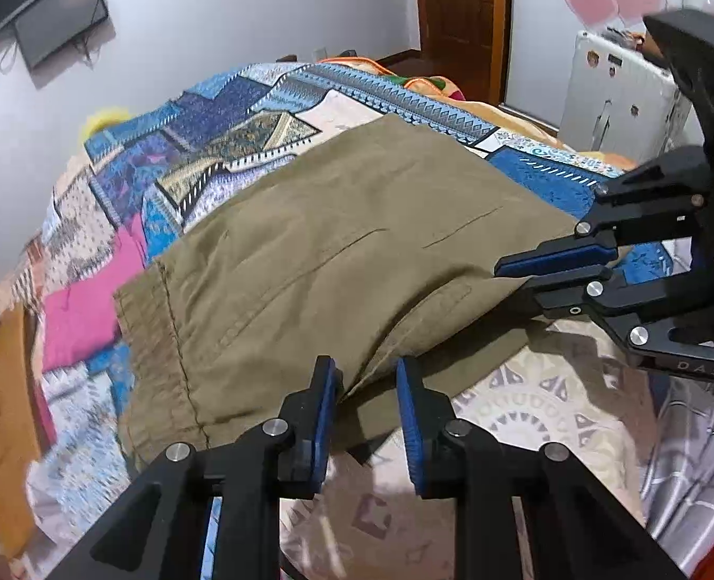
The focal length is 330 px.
Estimate depth: the spot at pixel (230, 220). Reply in plain English. I'd estimate 22.3 cm.
How far would I have to move to get from the spot at pixel (411, 409) to the spot at pixel (230, 220) in a straight line? Reply in plain English. Just about 19.3 cm.
How far from the camera would you say the spot at pixel (368, 267) is? Reply in plain English. Its depth is about 15.5 cm.
Of the spot at pixel (411, 409) and the spot at pixel (124, 123), which sits deeper in the scene? Reply in plain English. The spot at pixel (124, 123).
What's the depth of the spot at pixel (196, 351) in this frame? Reply in plain English. Approximately 15.5 cm.
For my depth test, please say which of the spot at pixel (549, 115) and the spot at pixel (363, 181) is the farther object. Reply in plain English. My answer is the spot at pixel (549, 115).
Determine the distance from the spot at pixel (368, 267) to the spot at pixel (549, 115). Reply in plain English. It comes to 148.7 cm.
Please give distance of the spot at pixel (363, 181) from the spot at pixel (124, 123). Reply in plain English. I get 74.5 cm.
